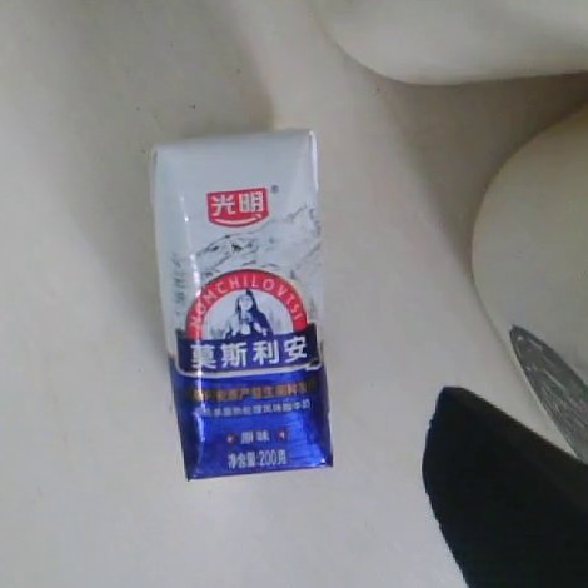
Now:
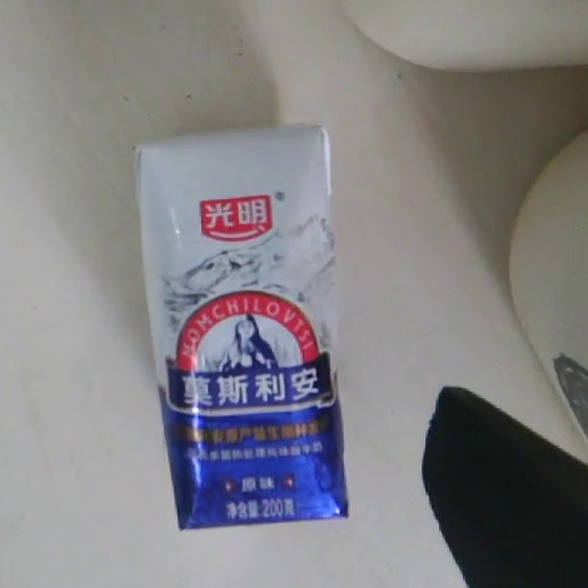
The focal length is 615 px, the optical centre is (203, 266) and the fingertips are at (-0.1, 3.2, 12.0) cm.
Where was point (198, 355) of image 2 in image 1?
[204, 326]
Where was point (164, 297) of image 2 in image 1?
[174, 276]
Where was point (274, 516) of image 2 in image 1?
[269, 465]
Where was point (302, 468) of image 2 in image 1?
[293, 422]
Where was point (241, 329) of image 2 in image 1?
[242, 302]
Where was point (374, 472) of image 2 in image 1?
[355, 439]
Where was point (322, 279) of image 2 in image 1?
[310, 261]
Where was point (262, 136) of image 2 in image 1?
[259, 140]
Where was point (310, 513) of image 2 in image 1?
[300, 462]
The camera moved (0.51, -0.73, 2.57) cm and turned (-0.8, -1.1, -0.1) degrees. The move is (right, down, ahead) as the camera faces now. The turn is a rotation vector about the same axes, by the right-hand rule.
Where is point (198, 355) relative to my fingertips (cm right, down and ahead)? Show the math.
In image 1: (204, 326)
Lens distortion: small
Without the rotation = (204, 326) rotated by (0.8, 1.1, 0.1) degrees = (216, 317)
Parallax in y = 317 - 355 = -38 px
Pixels from centre = 317 - 266 = 51 px
Depth = (focal length · move down - pixels from centre · move ahead) / parallax = (615 · (-0.73) - 51 · 2.57) / (-38) = (-448.95 - 131.07) / (-38) = -580.02 / (-38) = 15.3 cm
Right of the camera = (x - centre x) · depth / focal length = (198 - 203) · 15.3 / 615 = -0.1 cm
Down from the camera = (y - centre y) · depth / focal length = (355 - 266) · 15.3 / 615 = 2.2 cm
From the fingertips = (right, down, depth) - fingertips = (-0.1, 2.2, 15.3) - (-0.1, 3.2, 12.0) = (0.0, -1.0, 3.3) cm
Would the fingertips close on that exact spot? no
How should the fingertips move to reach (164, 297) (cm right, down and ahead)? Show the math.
In image 1: (174, 276)
Lens distortion: small
Without the rotation = (174, 276) rotated by (0.8, 1.1, 0.1) degrees = (186, 267)
Parallax in y = 267 - 297 = -30 px
Pixels from centre = 267 - 266 = 1 px
Depth = (focal length · move down - pixels from centre · move ahead) / parallax = (615 · (-0.73) - 1 · 2.57) / (-30) = (-448.95 - 2.57) / (-30) = -451.52 / (-30) = 15.1 cm
Right of the camera = (x - centre x) · depth / focal length = (164 - 203) · 15.1 / 615 = -1.0 cm
Down from the camera = (y - centre y) · depth / focal length = (297 - 266) · 15.1 / 615 = 0.8 cm
From the fingertips = (right, down, depth) - fingertips = (-1.0, 0.8, 15.1) - (-0.1, 3.2, 12.0) = (-0.9, -2.4, 3.1) cm
Would the fingertips close on that exact spot? no
